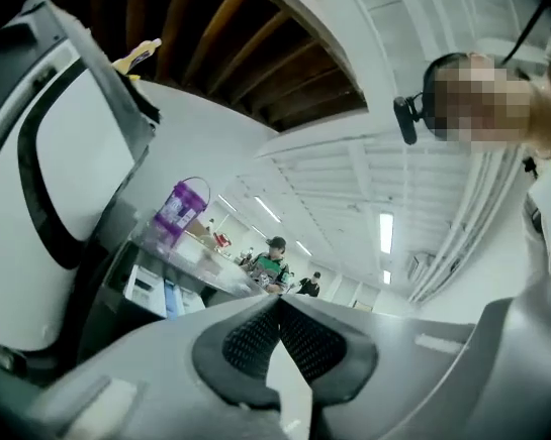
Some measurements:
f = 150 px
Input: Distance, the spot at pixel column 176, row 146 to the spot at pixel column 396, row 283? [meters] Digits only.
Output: 5.97
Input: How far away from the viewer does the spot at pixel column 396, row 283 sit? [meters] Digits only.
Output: 3.78
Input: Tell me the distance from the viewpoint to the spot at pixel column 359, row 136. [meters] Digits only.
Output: 1.25
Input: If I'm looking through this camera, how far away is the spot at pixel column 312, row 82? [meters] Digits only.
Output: 1.07
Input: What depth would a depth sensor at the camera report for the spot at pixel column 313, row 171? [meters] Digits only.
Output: 2.40
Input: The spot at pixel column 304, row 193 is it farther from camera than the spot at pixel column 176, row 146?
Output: yes
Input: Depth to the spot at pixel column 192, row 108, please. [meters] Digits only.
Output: 1.24
